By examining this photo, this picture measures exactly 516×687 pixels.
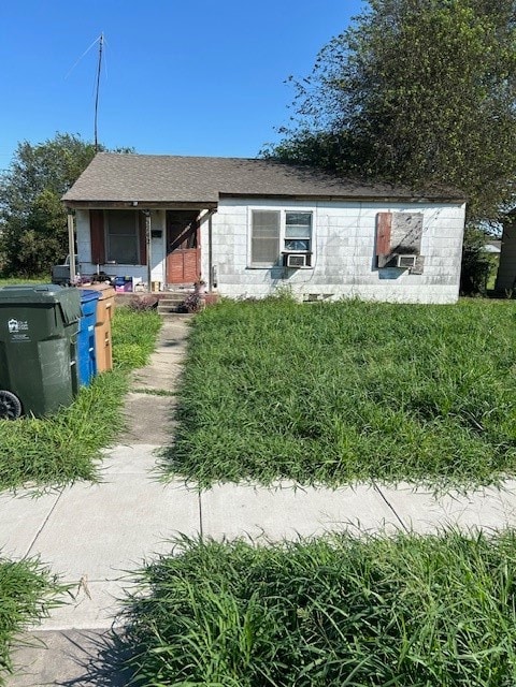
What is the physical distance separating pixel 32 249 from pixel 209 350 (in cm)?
1758

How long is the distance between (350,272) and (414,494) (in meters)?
11.2

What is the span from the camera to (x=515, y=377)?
5.34m

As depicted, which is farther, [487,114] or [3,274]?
[3,274]

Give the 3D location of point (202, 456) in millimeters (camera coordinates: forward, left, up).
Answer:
(3812, 435, -892)

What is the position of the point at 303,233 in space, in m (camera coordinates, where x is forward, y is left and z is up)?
(13.82, -1.30, 3.14)

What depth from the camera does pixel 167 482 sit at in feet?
11.8

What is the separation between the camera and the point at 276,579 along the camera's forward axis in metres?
2.30

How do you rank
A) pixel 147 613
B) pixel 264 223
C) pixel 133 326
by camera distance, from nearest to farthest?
1. pixel 147 613
2. pixel 133 326
3. pixel 264 223

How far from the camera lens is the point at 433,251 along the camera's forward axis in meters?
14.2

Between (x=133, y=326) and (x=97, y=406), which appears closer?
(x=97, y=406)

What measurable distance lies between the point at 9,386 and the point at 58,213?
1937cm

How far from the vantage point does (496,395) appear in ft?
15.2

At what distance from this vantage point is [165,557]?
2662 millimetres

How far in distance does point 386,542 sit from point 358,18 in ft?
62.7

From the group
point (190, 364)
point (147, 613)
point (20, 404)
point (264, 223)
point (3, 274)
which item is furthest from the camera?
point (3, 274)

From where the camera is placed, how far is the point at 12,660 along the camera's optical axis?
6.63 ft

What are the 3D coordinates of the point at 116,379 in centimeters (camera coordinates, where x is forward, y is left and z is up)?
(577, 168, -43)

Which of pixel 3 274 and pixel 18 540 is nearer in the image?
pixel 18 540

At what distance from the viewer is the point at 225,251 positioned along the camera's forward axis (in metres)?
13.7

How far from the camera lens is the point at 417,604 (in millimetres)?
2006

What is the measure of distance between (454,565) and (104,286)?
17.7 feet

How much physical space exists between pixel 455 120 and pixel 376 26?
173 inches
